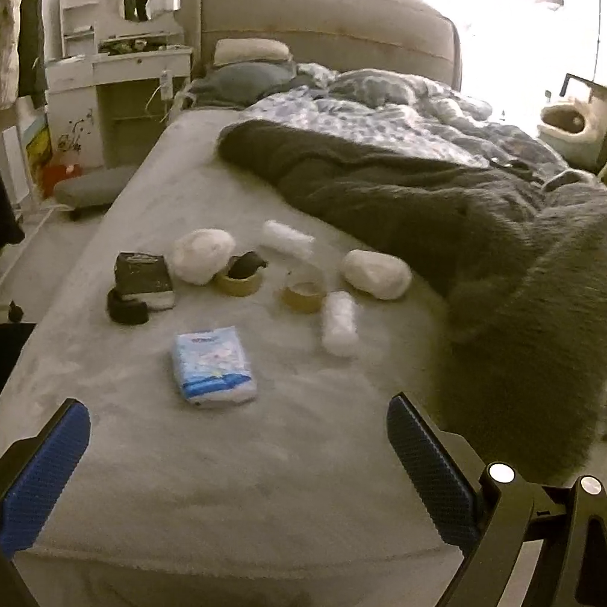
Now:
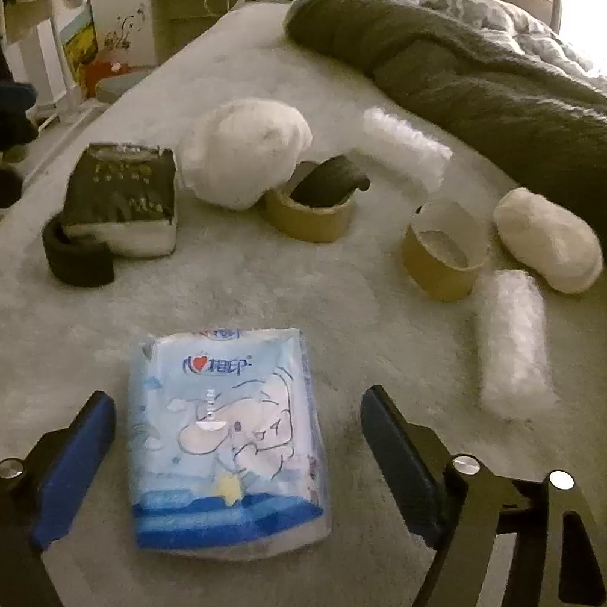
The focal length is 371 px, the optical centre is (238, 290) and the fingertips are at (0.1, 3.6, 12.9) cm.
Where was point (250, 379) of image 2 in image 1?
[218, 342]
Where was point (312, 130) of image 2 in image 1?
[237, 235]
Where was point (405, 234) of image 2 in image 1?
[284, 286]
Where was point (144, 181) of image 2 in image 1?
[155, 272]
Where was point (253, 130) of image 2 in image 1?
[207, 246]
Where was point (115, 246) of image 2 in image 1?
[148, 304]
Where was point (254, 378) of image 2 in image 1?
[219, 342]
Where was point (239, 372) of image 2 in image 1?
[213, 340]
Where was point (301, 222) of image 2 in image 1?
[233, 286]
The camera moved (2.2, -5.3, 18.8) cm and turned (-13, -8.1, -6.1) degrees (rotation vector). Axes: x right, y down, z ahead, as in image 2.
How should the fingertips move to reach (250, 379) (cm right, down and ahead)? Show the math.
In image 1: (218, 342)
Lens distortion: small
With the camera's turn undone = (218, 342) rotated by (13, 8.1, 6.1) degrees = (270, 258)
Parallax in y = 258 - 379 = -121 px
Pixels from centre = 258 - 290 = -32 px
Depth = (focal length * move down - pixels from centre * move ahead) / parallax = (371 * (-5.3) - (-32) * 18.8) / (-121) = (-1966.3 - (-601.6)) / (-121) = -1364.7 / (-121) = 11.3 cm
Right of the camera = (x - centre x) * depth / focal length = (250 - 238) * 11.3 / 371 = 0.4 cm
Down from the camera = (y - centre y) * depth / focal length = (379 - 290) * 11.3 / 371 = 2.7 cm
From the fingertips = (right, down, depth) - fingertips = (0.4, 2.7, 11.3) - (0.1, 3.6, 12.9) = (0.3, -0.9, -1.6) cm
Would closing now pinch that exact spot? maybe
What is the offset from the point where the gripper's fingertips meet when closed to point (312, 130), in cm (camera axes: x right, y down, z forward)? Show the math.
In image 1: (237, 235)
Lens distortion: too large to triangulate
Depth by eye: about 25.7 cm
Right of the camera: about 5.6 cm
Down from the camera: about -12.1 cm
From the fingertips = (right, down, depth) - fingertips = (5.6, -12.1, 25.7) - (0.1, 3.6, 12.9) = (5.5, -15.7, 12.8) cm
Would closing now pinch that exact spot? no
